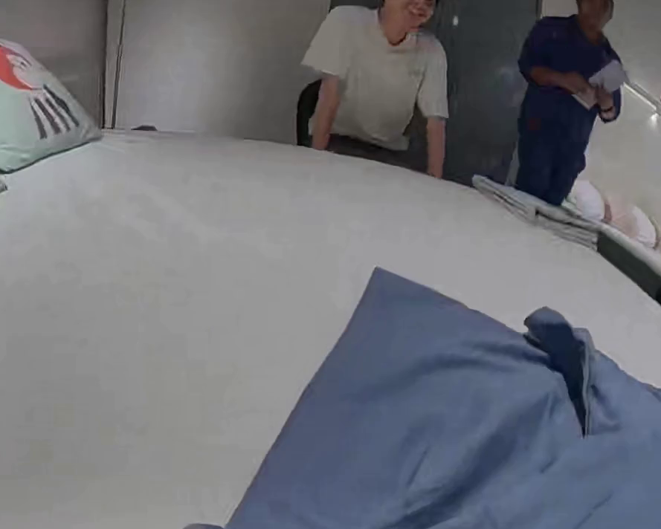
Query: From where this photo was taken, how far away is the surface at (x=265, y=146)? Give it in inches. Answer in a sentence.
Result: The camera sees the surface at (x=265, y=146) at a depth of 45.1 inches.
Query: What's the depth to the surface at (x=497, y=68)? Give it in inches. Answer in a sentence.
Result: Measured from the camera, the surface at (x=497, y=68) is 107.8 inches away.
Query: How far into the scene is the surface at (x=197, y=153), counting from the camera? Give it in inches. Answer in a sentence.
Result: The depth of the surface at (x=197, y=153) is 35.7 inches.
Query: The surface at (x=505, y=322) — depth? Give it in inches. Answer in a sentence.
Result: The surface at (x=505, y=322) is at a depth of 17.0 inches.
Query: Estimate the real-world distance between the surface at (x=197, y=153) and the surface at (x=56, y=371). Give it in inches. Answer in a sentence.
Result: The distance from the surface at (x=197, y=153) to the surface at (x=56, y=371) is 30.6 inches.
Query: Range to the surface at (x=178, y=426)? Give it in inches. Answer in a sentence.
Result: Along the camera's viewing axis, the surface at (x=178, y=426) is 7.8 inches out.
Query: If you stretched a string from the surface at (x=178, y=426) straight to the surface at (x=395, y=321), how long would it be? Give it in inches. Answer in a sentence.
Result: The estimated distance from the surface at (x=395, y=321) to the surface at (x=178, y=426) is 7.8 inches.
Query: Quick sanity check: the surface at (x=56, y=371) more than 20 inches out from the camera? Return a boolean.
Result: false
